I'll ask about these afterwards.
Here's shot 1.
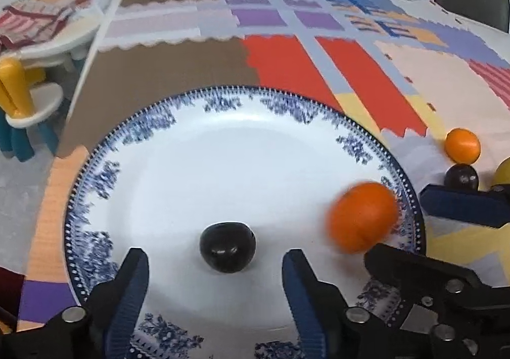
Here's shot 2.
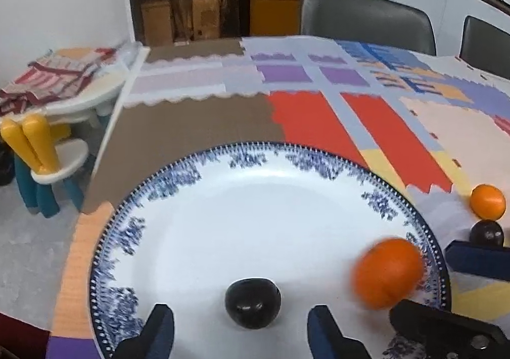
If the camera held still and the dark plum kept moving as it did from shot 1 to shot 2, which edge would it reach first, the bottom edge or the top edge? the bottom edge
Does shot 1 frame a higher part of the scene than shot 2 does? no
